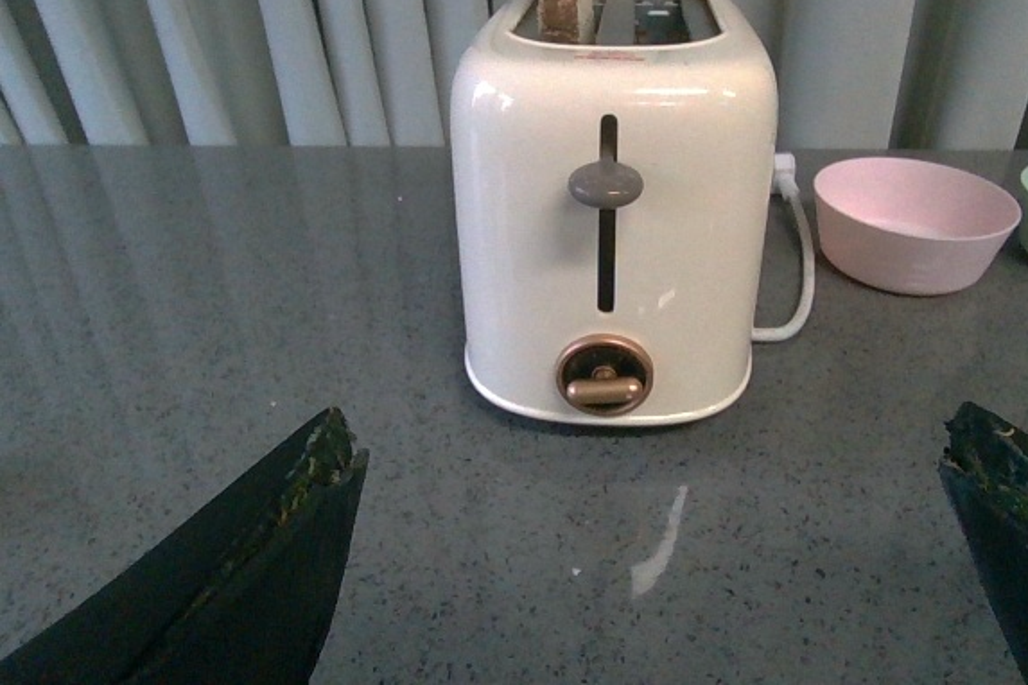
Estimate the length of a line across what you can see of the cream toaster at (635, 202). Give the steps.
Physical span ~ 11.7 cm
Edges: (456, 202), (766, 202)
Span in the image = 766 - 456 = 310 px
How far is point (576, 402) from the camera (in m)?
0.280
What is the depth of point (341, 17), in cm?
57.2
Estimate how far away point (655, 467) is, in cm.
29.9
